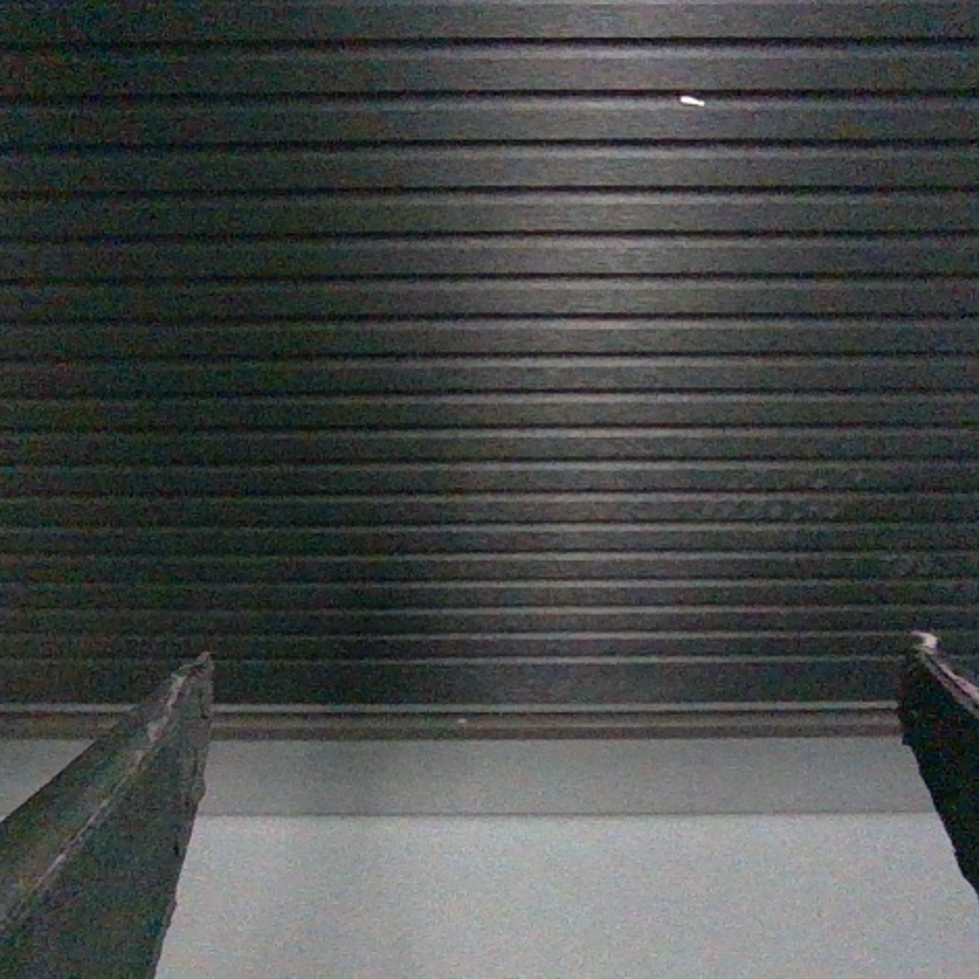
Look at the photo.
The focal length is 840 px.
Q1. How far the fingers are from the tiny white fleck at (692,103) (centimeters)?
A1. approximately 39 centimeters

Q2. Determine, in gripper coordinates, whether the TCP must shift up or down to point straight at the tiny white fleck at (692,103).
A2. up

